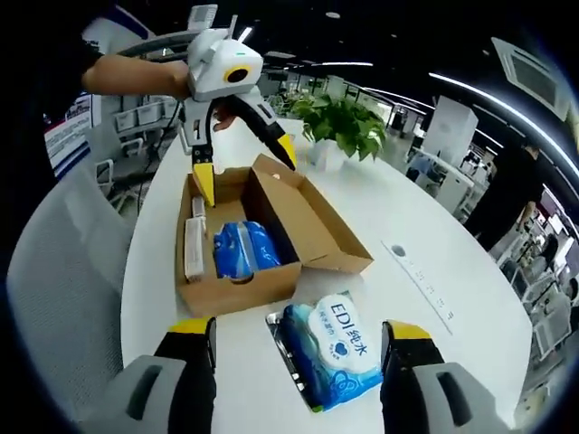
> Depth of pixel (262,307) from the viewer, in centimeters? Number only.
27.1
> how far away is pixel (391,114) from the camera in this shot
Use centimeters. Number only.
497.8
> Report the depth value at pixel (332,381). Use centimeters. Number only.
15.6
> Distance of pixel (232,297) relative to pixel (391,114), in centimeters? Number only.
703.2
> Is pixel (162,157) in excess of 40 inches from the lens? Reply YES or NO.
YES
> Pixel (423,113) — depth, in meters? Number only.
4.080
